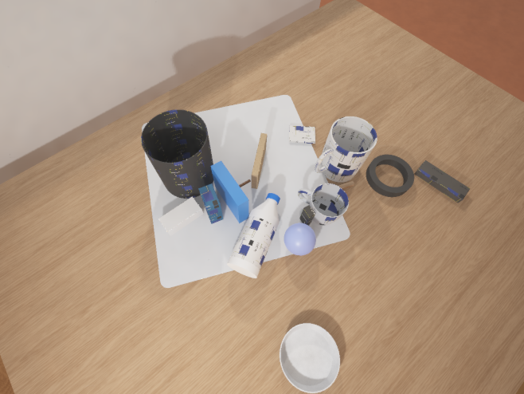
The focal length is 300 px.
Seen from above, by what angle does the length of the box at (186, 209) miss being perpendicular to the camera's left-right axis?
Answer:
About 47 deg.
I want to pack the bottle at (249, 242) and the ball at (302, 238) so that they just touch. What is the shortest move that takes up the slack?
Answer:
About 2 centimeters.
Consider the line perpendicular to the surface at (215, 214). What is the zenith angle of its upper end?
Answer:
About 90 deg.
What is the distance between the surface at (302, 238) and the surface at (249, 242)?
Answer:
About 10 centimeters.
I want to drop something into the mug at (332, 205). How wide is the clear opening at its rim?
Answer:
About 8 centimeters.
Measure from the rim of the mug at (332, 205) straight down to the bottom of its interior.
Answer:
About 6 centimeters.
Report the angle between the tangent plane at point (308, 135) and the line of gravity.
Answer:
About 90 deg.
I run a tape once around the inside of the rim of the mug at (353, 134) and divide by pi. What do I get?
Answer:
About 9 centimeters.
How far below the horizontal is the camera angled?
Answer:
About 65 deg.
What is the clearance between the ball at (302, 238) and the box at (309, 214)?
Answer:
About 1 centimeter.
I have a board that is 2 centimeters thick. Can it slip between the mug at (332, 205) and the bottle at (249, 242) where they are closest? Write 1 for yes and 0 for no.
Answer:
1
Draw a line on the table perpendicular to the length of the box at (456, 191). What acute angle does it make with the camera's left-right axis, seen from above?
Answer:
About 52 deg.
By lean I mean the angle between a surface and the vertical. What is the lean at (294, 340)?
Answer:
About 90 deg.
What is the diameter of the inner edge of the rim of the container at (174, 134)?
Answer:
About 13 centimeters.
